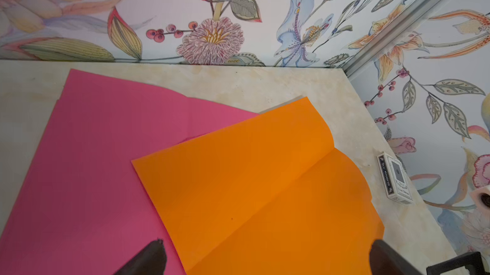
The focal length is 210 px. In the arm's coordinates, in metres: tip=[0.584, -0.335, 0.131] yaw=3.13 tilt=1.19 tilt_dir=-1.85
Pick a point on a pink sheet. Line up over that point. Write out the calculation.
Pink sheet: at (83, 220)
Spot straight below the gripper: (193, 273)
Offset right in the picture ≈ -0.085 m
Offset up in the picture ≈ 0.026 m
Picture right, in the arm's axes = (cos(yaw), sin(yaw)) = (cos(3.13), sin(3.13)) = (-1.000, 0.012)
Picture up, in the arm's axes = (-sin(yaw), cos(yaw)) = (-0.012, -1.000)
Move = offset right · picture right + offset up · picture up = -0.085 · (-1.000, 0.012) + 0.026 · (-0.012, -1.000) = (0.085, -0.027) m
New position = tip + move = (0.584, -0.335) + (0.085, -0.027) = (0.669, -0.362) m
Distance to move = √(0.085² + (-0.027)²) = 0.089 m
Lined up already (within 0.02 m)? 0.089 ≥ 0.02, so no
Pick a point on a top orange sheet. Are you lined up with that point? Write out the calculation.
Top orange sheet: at (259, 196)
Spot straight below the gripper: (193, 273)
Offset right in the picture ≈ 0.061 m
Offset up in the picture ≈ 0.075 m
Picture right, in the arm's axes = (cos(yaw), sin(yaw)) = (cos(3.13), sin(3.13)) = (-1.000, 0.012)
Picture up, in the arm's axes = (-sin(yaw), cos(yaw)) = (-0.012, -1.000)
Move = offset right · picture right + offset up · picture up = 0.061 · (-1.000, 0.012) + 0.075 · (-0.012, -1.000) = (-0.062, -0.074) m
New position = tip + move = (0.584, -0.335) + (-0.062, -0.074) = (0.522, -0.409) m
Distance to move = √((-0.062)² + (-0.074)²) = 0.097 m
Lined up (within 0.02 m)? 0.097 ≥ 0.02, so no
